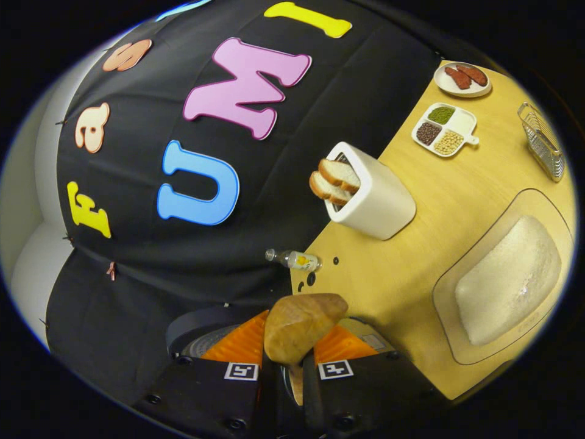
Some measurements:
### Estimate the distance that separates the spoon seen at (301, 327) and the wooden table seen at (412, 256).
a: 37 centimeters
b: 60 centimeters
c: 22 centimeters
a

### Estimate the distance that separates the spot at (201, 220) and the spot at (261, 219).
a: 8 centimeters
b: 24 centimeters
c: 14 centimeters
b

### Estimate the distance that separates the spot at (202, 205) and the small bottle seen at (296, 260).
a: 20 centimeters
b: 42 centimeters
b

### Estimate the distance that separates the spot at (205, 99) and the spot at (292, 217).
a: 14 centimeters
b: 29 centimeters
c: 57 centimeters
c

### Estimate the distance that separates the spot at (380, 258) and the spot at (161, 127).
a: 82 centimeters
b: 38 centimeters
a

